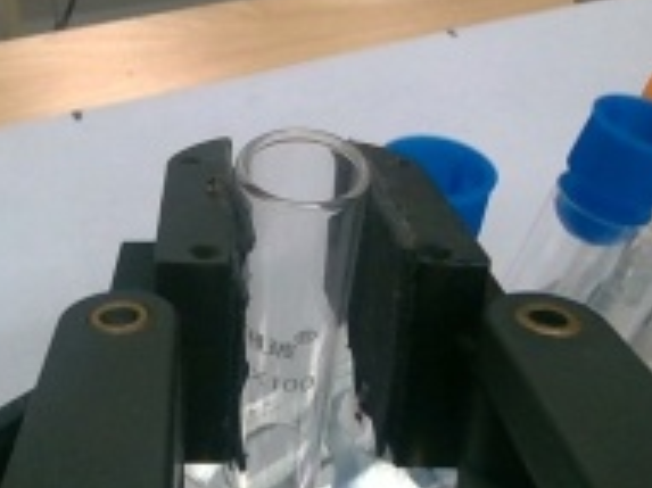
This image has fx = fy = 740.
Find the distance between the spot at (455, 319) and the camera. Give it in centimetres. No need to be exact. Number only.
8
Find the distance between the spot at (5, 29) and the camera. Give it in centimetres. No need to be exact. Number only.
155
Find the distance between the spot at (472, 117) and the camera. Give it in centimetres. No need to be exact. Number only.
34
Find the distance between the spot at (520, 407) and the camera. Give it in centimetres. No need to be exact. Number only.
7
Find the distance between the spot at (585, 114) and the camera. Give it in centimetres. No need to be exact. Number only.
36
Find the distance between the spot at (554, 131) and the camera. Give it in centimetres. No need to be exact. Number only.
34
